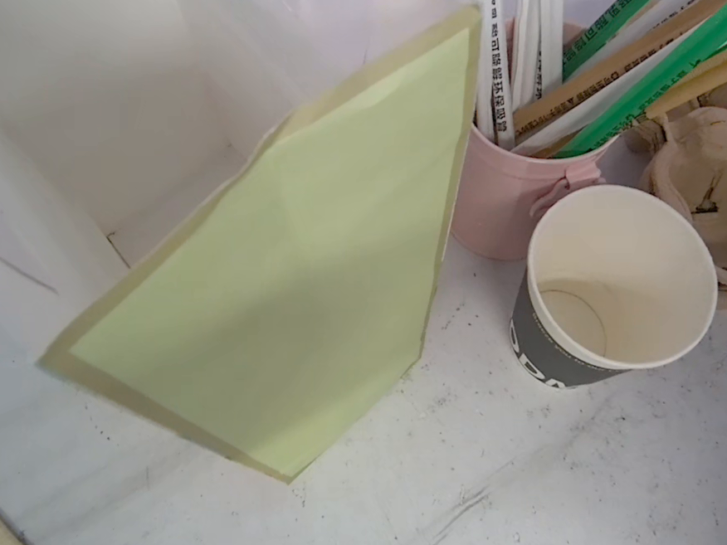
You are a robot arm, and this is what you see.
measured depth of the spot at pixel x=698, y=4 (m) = 0.235
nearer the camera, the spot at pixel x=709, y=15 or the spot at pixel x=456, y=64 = spot at pixel x=456, y=64
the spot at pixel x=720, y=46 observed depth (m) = 0.220
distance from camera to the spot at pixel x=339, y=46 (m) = 0.182
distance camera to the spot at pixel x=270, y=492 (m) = 0.338
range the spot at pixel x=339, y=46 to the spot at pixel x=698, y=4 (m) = 0.164
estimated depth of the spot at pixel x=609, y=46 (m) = 0.298
